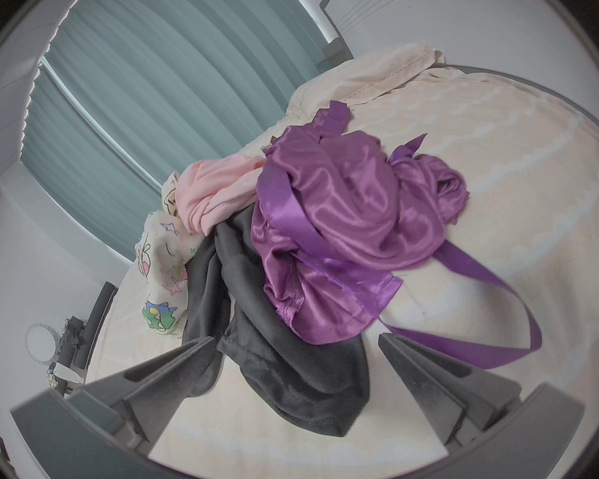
The 3D distance between the point at x=335, y=185 and the point at x=142, y=136 comes to 71.4 in.
Of the point at x=415, y=227 and the point at x=184, y=333, the lower depth value goes to the point at x=415, y=227.
The point at x=336, y=395 is at a depth of 3.2 in.
The point at x=142, y=136 is at a depth of 41.2 in.
In this image, the point at x=252, y=270 is behind the point at x=429, y=175 by roughly 1.4 in.
As the crow flies, the point at x=336, y=395 to the point at x=252, y=270 is 4.4 in.
The real-world distance between the point at x=429, y=175 and the point at x=184, y=333 is approximately 12.4 in.
